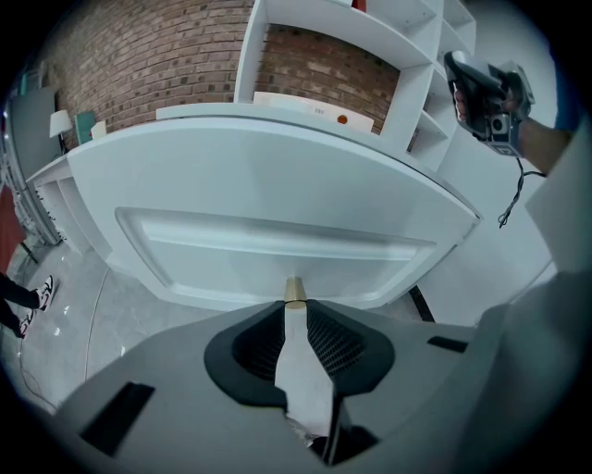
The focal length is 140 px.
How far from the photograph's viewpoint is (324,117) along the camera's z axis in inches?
11.55

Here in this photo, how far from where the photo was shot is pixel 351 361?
56 mm

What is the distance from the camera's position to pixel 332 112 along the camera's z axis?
0.935 feet

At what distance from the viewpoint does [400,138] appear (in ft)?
1.578
